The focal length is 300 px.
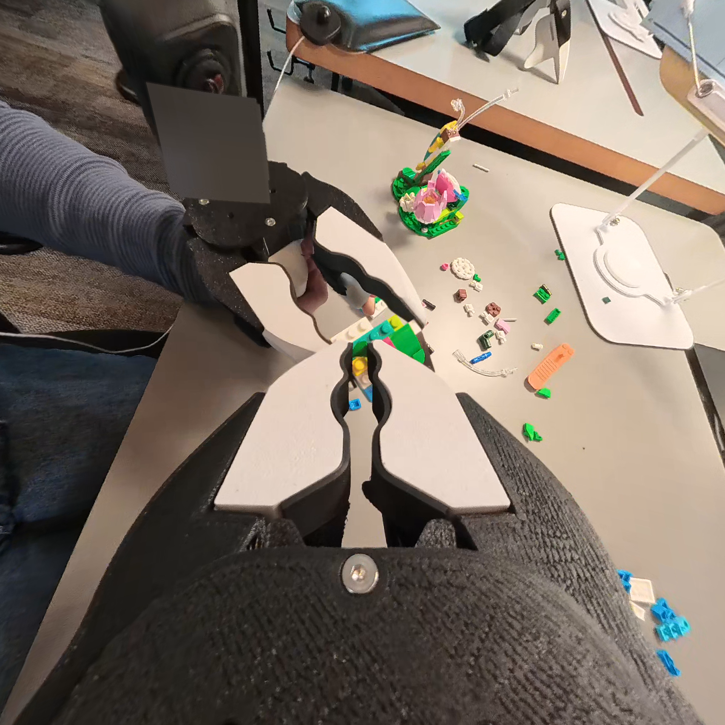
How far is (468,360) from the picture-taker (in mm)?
309

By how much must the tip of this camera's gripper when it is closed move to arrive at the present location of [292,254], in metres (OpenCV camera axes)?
(-0.046, -0.063, 0.055)

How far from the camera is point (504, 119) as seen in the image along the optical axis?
0.436 metres

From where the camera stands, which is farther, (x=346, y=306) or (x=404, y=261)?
(x=404, y=261)

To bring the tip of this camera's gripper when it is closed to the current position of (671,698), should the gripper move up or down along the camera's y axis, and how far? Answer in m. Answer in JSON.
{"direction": "down", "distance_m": 0.053}

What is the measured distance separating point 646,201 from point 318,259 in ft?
2.146

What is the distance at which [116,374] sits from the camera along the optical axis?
355 millimetres

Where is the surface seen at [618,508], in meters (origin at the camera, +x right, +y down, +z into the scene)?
(0.240, 0.137, 0.285)

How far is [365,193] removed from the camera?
366 millimetres

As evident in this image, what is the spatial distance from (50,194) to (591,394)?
0.519 meters

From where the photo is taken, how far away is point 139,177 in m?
1.141

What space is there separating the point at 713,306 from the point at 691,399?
0.197 meters

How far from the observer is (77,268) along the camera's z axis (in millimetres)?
964

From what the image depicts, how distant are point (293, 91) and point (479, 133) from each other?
0.946 ft

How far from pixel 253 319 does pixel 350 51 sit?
1.401 ft

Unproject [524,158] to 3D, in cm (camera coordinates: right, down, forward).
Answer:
(26.1, -32.9, 49.0)

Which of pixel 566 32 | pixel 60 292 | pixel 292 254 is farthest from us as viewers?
pixel 60 292

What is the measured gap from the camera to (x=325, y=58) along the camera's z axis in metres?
0.394

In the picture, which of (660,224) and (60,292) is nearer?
(660,224)

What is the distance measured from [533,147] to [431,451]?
57.4cm

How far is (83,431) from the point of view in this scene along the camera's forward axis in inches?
12.52

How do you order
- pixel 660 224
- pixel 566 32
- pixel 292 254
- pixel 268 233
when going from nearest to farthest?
1. pixel 268 233
2. pixel 292 254
3. pixel 566 32
4. pixel 660 224

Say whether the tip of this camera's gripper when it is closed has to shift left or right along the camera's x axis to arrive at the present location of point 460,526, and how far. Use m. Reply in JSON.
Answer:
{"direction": "right", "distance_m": 0.020}

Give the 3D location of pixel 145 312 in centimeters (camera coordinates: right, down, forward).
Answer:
(-68.7, -15.9, 96.5)

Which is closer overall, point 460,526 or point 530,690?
point 530,690

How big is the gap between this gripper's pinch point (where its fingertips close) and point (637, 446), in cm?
35.0

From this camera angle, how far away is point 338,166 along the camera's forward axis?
1.223ft
